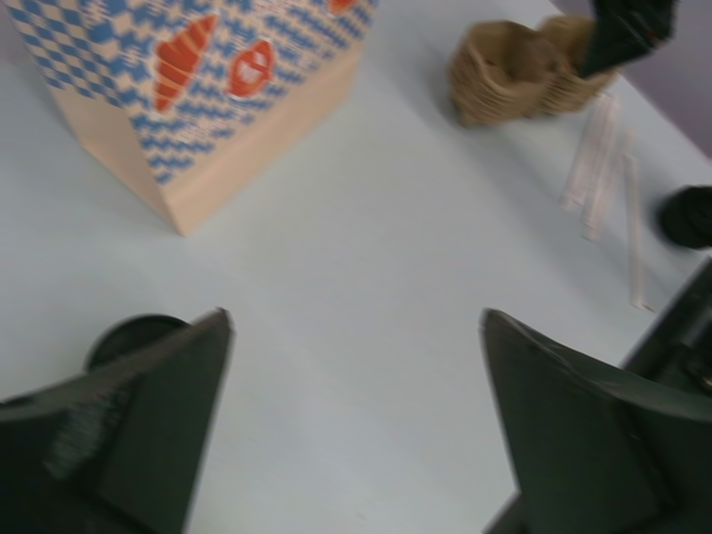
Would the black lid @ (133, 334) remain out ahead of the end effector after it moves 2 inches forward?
yes
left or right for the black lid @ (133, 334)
left
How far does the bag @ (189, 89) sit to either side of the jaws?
4.7 inches left
